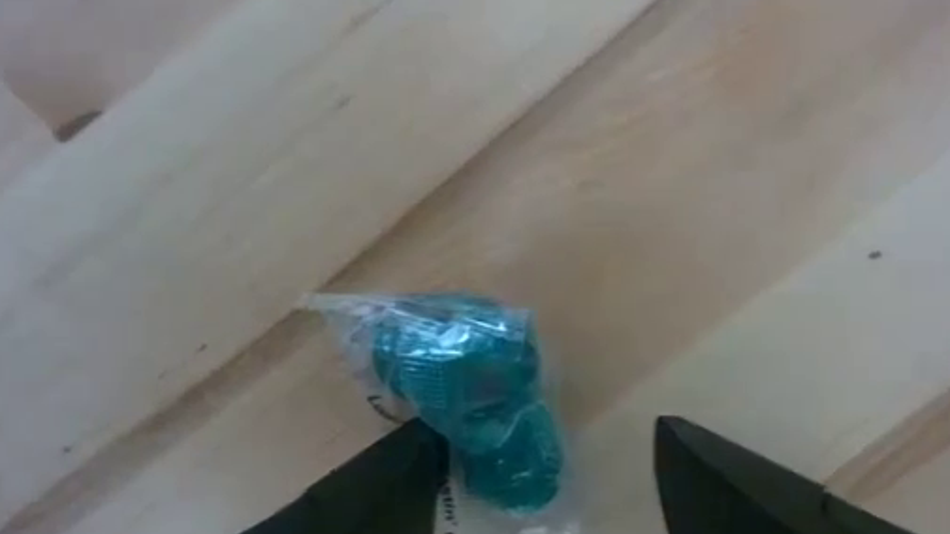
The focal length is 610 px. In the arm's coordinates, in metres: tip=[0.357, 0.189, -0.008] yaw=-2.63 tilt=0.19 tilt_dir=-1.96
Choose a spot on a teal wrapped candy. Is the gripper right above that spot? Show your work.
Teal wrapped candy: pixel (471, 397)
Where the gripper would land: (547, 440)
Gap right in the picture ≈ -0.015 m
Gap up in the picture ≈ 0.013 m
Picture right, in the arm's axes = (cos(yaw), sin(yaw)) = (cos(-2.63), sin(-2.63)) = (-0.872, -0.490)
Picture up, in the arm's axes = (-sin(yaw), cos(yaw)) = (0.490, -0.872)
Move = gap right · picture right + gap up · picture up = -0.015 · (-0.872, -0.490) + 0.013 · (0.490, -0.872) = (0.019, -0.004) m
Target = tip + move = (0.357, 0.189) + (0.019, -0.004) = (0.376, 0.185) m
Length of the move = √(0.019² + (-0.004)²) = 0.019 m
Lined up (within 0.02 m)? 0.019 < 0.02, so yes
